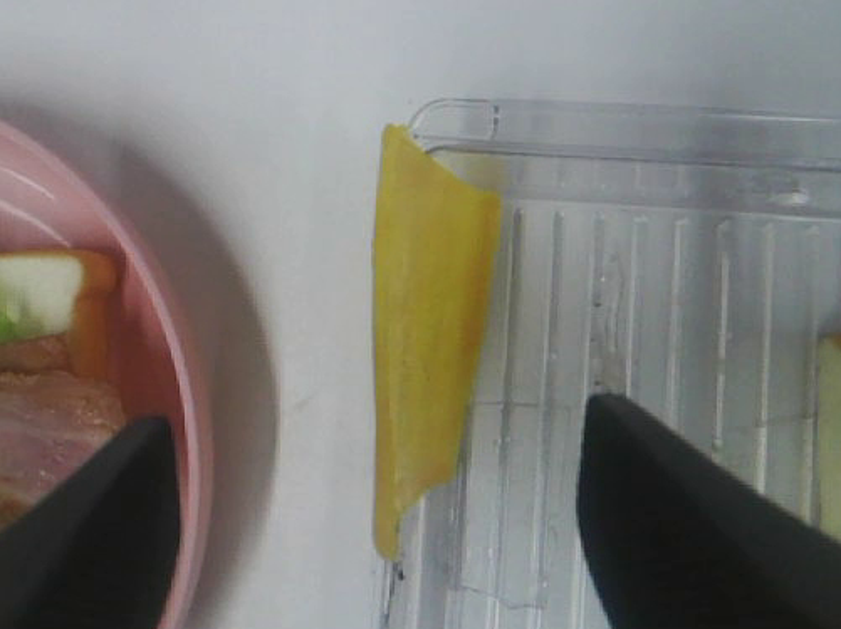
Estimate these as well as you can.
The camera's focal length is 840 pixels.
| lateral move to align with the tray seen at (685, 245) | Right 8.8 centimetres. |
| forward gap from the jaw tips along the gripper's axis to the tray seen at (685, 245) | 10.7 centimetres. |
